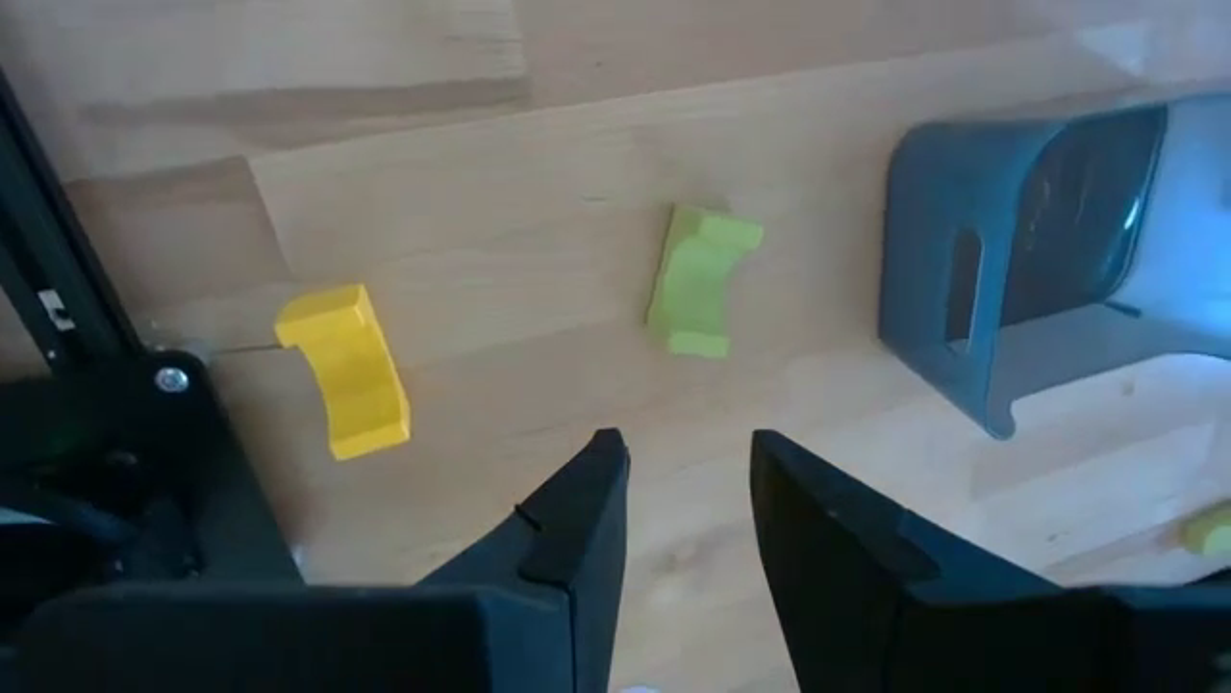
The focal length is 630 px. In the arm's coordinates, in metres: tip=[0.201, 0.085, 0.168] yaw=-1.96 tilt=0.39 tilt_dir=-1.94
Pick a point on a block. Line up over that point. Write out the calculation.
Block: pixel (712, 239)
Spot straight below the gripper: (490, 271)
Offset right in the picture ≈ 0.094 m
Offset up in the picture ≈ 0.010 m
Picture right, in the arm's axes = (cos(yaw), sin(yaw)) = (cos(-1.96), sin(-1.96)) = (-0.379, -0.925)
Picture up, in the arm's axes = (-sin(yaw), cos(yaw)) = (0.925, -0.379)
Move = offset right · picture right + offset up · picture up = 0.094 · (-0.379, -0.925) + 0.010 · (0.925, -0.379) = (-0.026, -0.091) m
Target = tip + move = (0.201, 0.085) + (-0.026, -0.091) = (0.175, -0.006) m
Length of the move = √((-0.026)² + (-0.091)²) = 0.095 m
Lined up before the move (within 0.02 m)? 0.095 ≥ 0.02, so no
